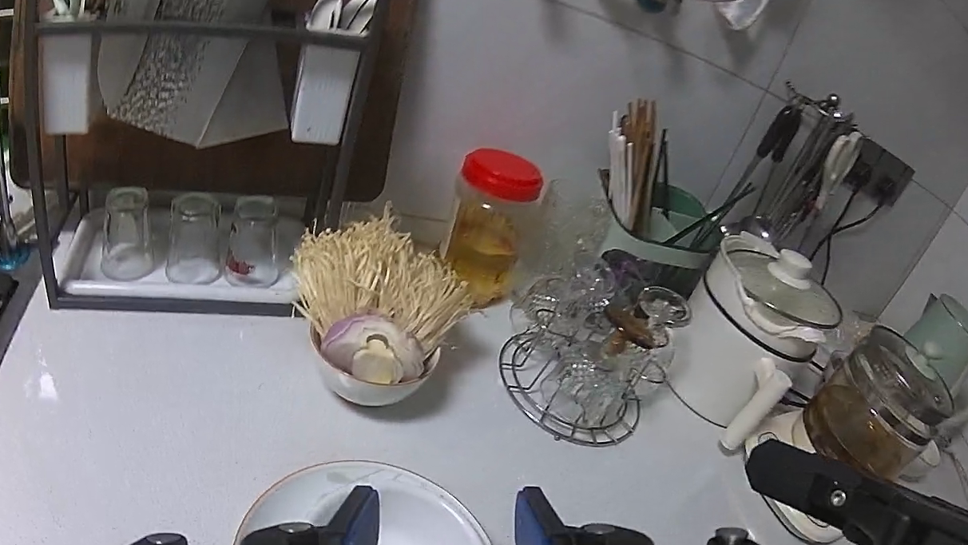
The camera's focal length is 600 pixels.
In terms of the image's left and right, which way does the red-lidded jar go to reach the knife rack at x=114, y=161?
Left.
Imagine sliding the red-lidded jar at x=500, y=186 to where the white bowl at x=345, y=384 is: how far left/right, up/down and forward/back does it go, by the camera's axes?
Left 14.2 centimetres, down 20.8 centimetres and back 13.1 centimetres.
The white bowl at x=345, y=384 stays where it is. Does the knife rack at x=114, y=161 need to move up or down in the image to get there?
Down.
